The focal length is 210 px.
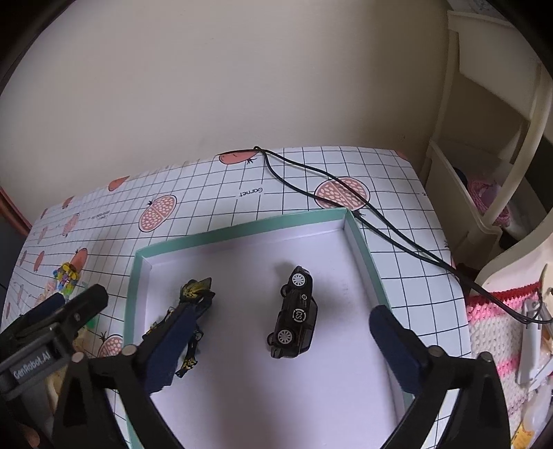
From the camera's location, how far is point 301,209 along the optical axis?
0.242 meters

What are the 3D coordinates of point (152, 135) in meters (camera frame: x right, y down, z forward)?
(-0.264, -0.222, 0.338)

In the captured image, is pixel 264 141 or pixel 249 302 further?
pixel 264 141

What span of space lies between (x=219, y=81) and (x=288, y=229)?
0.921ft

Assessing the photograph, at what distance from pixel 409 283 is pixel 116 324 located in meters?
0.325

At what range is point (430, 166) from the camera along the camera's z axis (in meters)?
0.326

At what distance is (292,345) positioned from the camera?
13.3 centimetres

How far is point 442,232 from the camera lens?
20.0 centimetres

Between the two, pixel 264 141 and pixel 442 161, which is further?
pixel 264 141

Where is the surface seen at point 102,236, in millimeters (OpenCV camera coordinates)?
(-306, -11, 270)

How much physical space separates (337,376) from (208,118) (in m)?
0.416

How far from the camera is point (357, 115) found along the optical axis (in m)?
0.301

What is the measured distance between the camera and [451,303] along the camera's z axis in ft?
0.507

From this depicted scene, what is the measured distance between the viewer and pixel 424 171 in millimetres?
347

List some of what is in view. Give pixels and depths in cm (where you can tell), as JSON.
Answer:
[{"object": "black cable", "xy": [389, 223]}, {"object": "green-rimmed box", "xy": [238, 227], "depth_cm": 20.2}]

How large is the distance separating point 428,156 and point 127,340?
1.761 feet

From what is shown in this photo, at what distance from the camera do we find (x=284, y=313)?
5.90 inches

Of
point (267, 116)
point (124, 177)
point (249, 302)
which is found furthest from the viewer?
point (124, 177)
